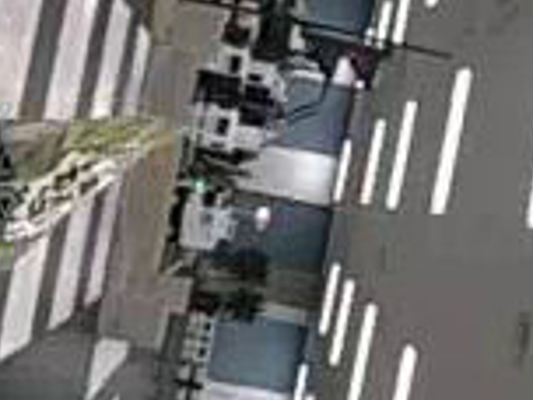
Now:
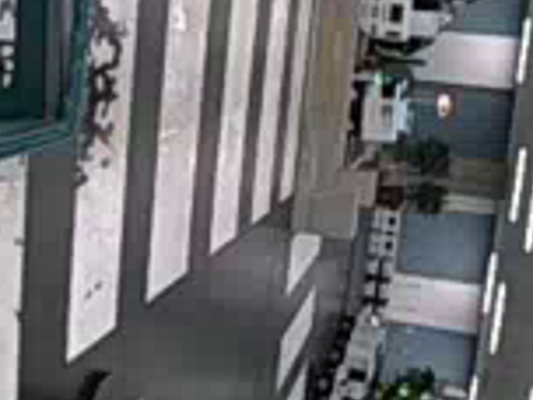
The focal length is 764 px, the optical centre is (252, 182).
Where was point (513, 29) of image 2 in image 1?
[334, 149]
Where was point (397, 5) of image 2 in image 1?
[224, 118]
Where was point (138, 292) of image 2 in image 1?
out of view
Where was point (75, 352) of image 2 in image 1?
out of view
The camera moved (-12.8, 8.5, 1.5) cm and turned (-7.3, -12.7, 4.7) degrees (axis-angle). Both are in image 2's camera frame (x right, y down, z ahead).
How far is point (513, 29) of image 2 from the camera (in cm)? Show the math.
Match in image 1: (334, 149)
Lens distortion: small
Corrected for the turn = (334, 149) rotated by (7.3, 12.7, -4.7) degrees = (508, 32)
Parallax in x = 508 - 513 = -5 px, too small to triangulate
Depth by eye ≈ 1364.7 cm
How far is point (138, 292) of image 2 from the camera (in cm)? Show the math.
Match in image 1: out of view, so can't triangulate
Depth by eye ≈ 322.9 cm
